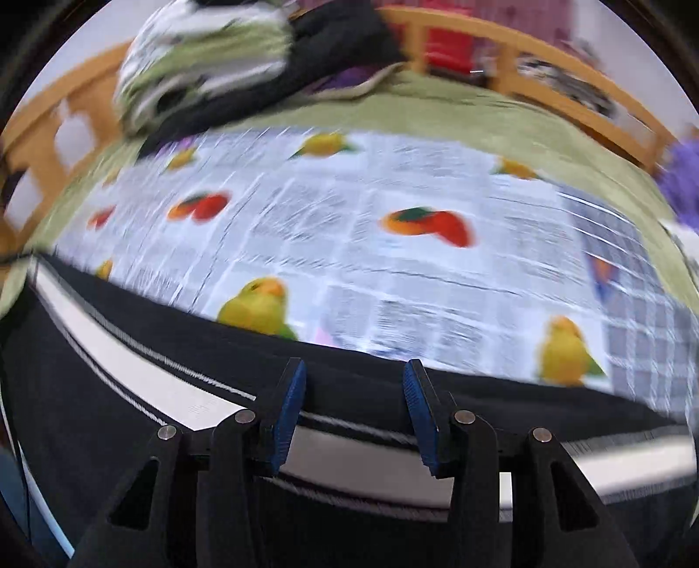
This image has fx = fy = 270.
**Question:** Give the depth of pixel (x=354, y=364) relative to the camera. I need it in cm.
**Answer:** Estimated at 14.3 centimeters.

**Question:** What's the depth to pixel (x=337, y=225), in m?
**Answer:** Estimated at 0.224 meters.

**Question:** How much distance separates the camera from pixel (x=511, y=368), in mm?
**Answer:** It's about 154 millimeters away.

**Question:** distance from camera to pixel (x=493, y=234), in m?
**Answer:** Close to 0.218 meters.

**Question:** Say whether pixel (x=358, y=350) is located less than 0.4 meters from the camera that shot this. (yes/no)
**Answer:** Yes

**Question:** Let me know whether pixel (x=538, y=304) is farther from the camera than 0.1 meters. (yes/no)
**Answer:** Yes

